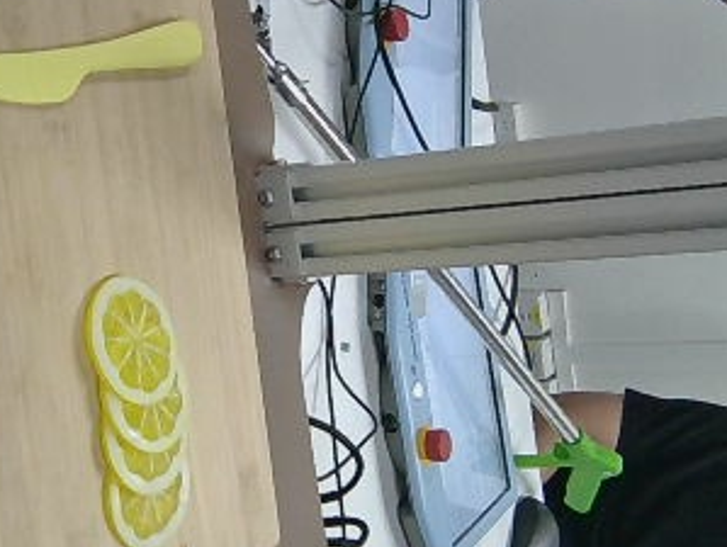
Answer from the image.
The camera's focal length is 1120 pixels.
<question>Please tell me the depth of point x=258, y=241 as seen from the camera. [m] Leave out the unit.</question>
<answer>0.628</answer>
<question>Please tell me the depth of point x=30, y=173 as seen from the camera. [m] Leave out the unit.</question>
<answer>0.455</answer>
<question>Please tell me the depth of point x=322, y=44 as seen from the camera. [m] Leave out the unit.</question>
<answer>0.947</answer>
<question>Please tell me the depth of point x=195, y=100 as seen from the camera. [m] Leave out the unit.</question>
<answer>0.564</answer>
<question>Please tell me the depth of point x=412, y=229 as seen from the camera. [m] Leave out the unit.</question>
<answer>0.600</answer>
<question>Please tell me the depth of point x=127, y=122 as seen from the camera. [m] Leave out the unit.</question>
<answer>0.515</answer>
